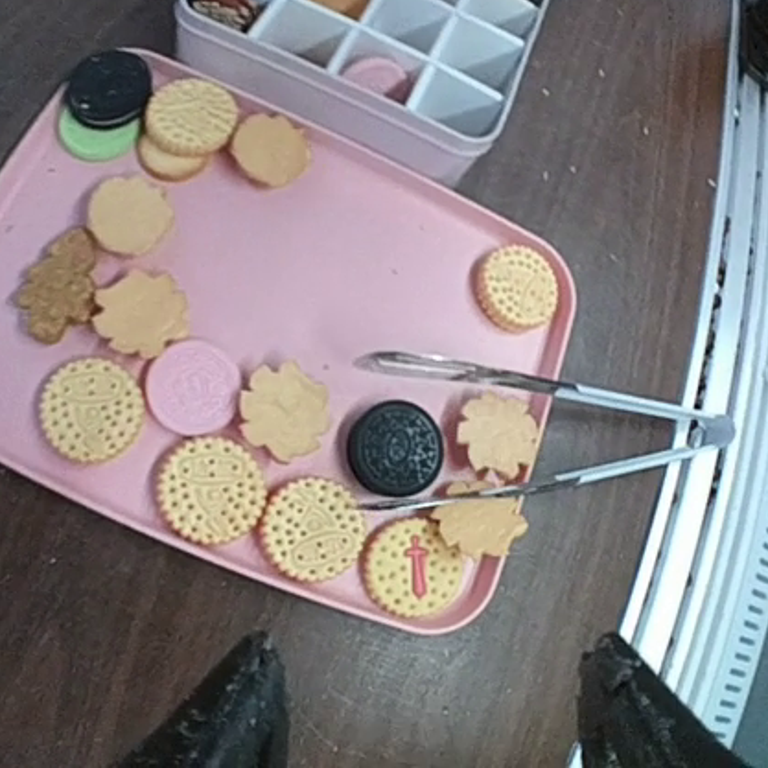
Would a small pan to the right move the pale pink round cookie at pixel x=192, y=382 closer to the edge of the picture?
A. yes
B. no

A

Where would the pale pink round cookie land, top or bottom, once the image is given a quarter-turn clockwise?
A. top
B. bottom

A

